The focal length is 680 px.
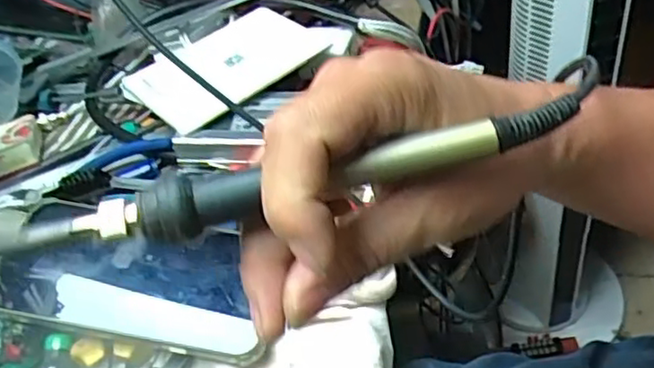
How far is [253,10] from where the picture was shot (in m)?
0.567

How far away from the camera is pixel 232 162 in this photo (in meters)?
0.481

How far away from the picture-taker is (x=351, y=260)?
8.94 inches

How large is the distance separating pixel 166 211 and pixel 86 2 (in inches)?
16.91

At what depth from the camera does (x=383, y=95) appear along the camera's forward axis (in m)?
0.213

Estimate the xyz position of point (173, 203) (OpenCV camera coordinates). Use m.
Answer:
(-0.047, 0.006, 0.211)

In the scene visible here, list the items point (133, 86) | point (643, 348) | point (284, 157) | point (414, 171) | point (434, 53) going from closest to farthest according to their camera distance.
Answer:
point (284, 157) < point (414, 171) < point (643, 348) < point (133, 86) < point (434, 53)

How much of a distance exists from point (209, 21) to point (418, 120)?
0.398 meters

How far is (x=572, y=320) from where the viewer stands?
3.598 feet

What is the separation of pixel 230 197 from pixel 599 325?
102.1 cm

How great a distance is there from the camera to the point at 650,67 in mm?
1413

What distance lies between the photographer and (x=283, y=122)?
0.658 ft

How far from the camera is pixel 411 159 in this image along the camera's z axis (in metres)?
0.221

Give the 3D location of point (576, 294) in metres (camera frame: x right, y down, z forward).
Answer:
(0.408, 0.181, 1.094)

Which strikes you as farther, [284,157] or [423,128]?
[423,128]

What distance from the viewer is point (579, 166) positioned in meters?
0.274

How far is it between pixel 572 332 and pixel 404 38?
0.719 meters

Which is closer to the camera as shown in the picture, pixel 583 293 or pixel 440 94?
pixel 440 94

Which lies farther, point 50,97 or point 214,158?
point 50,97

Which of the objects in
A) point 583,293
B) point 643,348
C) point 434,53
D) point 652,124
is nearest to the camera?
point 652,124

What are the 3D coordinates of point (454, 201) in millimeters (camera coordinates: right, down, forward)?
(44, 6, 235)

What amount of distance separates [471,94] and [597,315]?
38.22 inches

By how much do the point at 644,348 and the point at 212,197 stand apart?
0.347m
